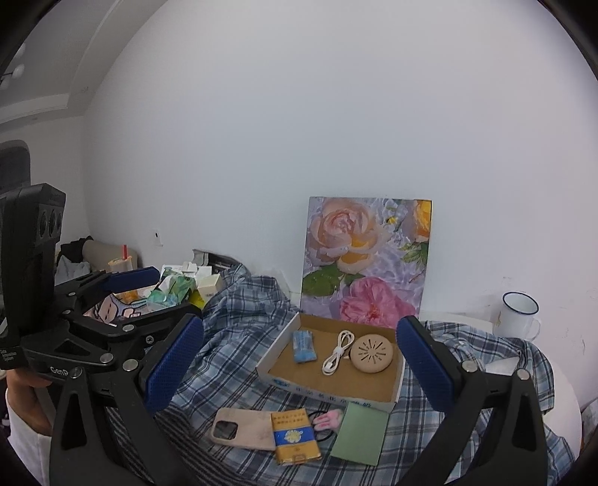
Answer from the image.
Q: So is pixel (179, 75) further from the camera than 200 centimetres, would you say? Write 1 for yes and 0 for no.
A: 0
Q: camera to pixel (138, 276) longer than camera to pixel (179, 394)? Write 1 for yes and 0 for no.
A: 0
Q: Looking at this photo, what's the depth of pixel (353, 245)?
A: 51.6 centimetres.
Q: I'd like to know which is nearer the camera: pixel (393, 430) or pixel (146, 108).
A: Pixel (393, 430).
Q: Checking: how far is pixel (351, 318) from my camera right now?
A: 51.6 centimetres.
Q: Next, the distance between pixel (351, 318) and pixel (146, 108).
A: 133.6 centimetres.
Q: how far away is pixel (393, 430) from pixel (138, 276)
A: 38.6 centimetres.
